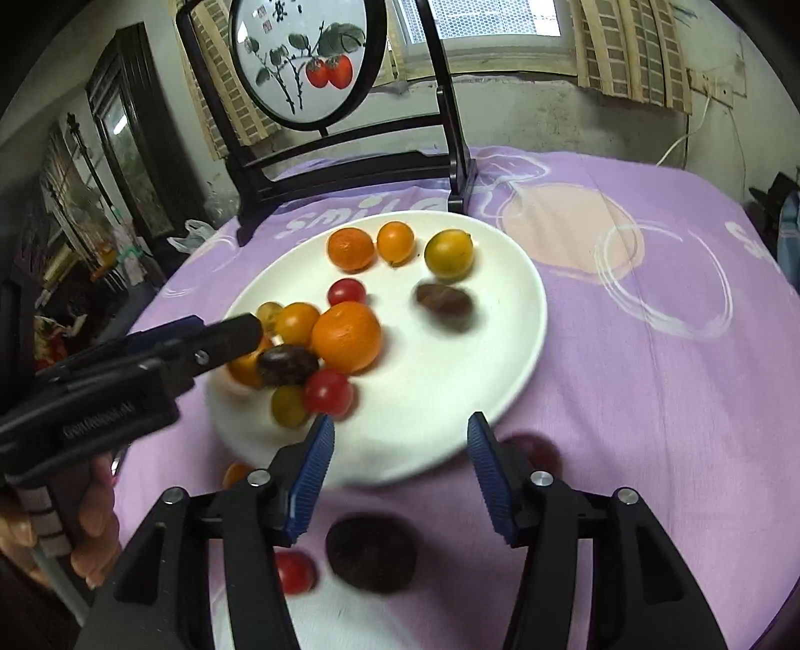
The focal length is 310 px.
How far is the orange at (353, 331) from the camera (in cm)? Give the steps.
True size ≈ 4.2 cm
Opposite edges: (323, 360), (373, 313)
Size in the image = √((373 - 323)² + (360 - 313)²) = 69 px
Distance = focal length · true size / size in the image = 310 · 4.2 / 69 = 18.9 cm
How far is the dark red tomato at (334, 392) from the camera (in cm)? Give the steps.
True size ≈ 2.9 cm
Opposite edges: (305, 386), (353, 397)
Size in the image = √((353 - 305)² + (397 - 386)²) = 49 px
Distance = focal length · true size / size in the image = 310 · 2.9 / 49 = 18.3 cm
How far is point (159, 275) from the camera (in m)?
1.44
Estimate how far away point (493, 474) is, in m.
0.08
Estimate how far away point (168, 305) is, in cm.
35.5
